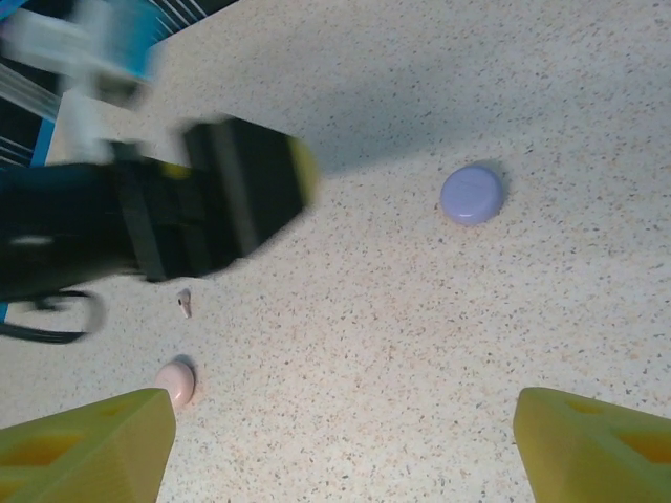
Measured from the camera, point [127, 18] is 17.7 cm away.
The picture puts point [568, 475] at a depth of 7.3 cm.
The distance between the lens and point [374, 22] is 45.5 cm.
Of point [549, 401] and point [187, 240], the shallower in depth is point [549, 401].
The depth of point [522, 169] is 33.3 cm.
